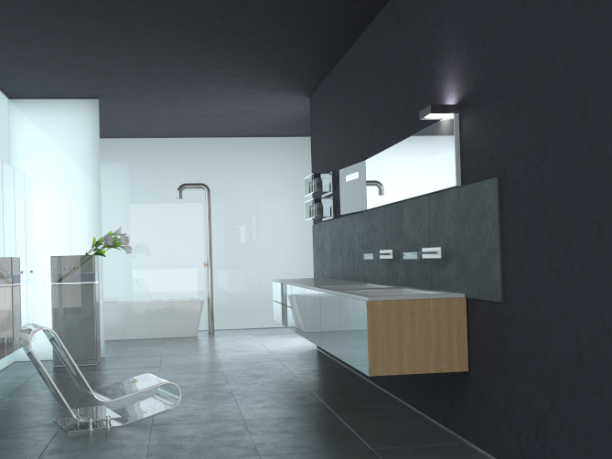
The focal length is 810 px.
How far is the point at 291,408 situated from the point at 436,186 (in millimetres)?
2517

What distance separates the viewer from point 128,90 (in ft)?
37.2

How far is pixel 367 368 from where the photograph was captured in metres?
5.75

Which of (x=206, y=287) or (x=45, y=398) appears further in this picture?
(x=206, y=287)

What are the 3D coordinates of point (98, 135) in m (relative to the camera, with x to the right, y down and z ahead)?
(-3.03, -1.37, 11.78)

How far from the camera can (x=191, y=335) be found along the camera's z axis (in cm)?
1450

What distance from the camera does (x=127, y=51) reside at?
9.26 meters

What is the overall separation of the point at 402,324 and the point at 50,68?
623 cm

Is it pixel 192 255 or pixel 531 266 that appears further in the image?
pixel 192 255

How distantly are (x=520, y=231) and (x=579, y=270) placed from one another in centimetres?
75

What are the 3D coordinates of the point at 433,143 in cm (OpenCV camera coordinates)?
(100, -68, 642)

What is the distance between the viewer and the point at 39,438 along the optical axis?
21.0 ft

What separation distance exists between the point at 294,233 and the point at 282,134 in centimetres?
196

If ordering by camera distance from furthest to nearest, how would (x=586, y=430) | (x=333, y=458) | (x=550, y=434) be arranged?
(x=333, y=458), (x=550, y=434), (x=586, y=430)

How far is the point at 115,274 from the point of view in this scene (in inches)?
609

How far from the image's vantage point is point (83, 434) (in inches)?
255

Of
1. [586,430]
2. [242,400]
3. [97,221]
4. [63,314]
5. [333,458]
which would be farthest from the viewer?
[97,221]

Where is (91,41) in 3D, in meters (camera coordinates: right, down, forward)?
(-2.33, -2.04, 8.79)

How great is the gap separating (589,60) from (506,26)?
1090 mm

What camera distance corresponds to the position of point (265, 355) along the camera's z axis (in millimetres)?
11496

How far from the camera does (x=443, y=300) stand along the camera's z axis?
5.82 metres

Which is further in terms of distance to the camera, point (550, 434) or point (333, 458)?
point (333, 458)

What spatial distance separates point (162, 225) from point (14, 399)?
7565 mm
